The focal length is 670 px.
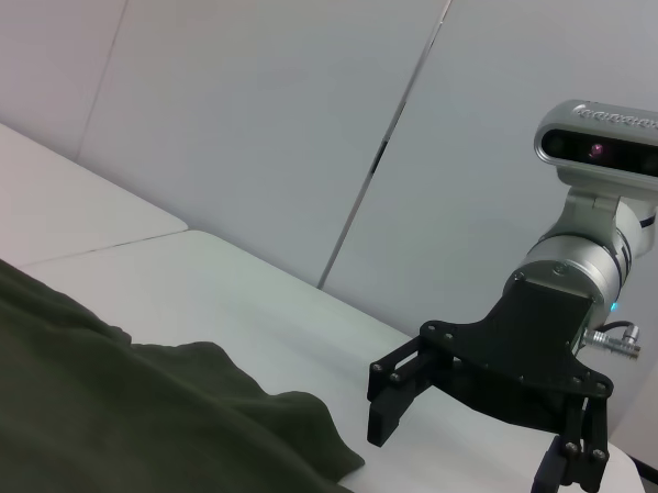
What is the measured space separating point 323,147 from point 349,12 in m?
0.14

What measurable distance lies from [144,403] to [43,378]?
0.204 ft

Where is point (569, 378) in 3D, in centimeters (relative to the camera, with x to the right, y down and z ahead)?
(11.6, 6.4, 32.8)

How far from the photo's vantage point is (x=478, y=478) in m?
0.52

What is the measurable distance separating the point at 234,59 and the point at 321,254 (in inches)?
9.53

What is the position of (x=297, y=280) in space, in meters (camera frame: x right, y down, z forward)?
(-0.037, 0.039, 0.767)

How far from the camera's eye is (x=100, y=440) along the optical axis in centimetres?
37.7

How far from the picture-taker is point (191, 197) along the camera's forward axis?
80.5cm

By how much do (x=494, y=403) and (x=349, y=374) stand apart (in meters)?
0.26

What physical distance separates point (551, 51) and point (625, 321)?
28.1 cm

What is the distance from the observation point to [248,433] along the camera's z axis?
0.40m

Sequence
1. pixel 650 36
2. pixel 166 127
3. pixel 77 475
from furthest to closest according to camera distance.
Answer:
pixel 166 127 → pixel 650 36 → pixel 77 475

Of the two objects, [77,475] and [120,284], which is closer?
[77,475]

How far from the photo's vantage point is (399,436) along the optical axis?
20.65 inches

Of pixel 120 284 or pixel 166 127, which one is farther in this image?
pixel 166 127

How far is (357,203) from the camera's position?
747mm

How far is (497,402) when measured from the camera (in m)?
0.34

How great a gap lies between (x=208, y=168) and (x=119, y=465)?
48.3 centimetres

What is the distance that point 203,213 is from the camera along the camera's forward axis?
804 mm

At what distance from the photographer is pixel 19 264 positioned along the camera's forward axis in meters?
0.53

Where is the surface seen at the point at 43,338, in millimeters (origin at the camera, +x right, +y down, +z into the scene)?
(-184, 60, 432)

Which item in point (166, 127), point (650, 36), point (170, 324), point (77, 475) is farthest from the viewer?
point (166, 127)

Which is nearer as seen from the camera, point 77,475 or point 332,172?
point 77,475
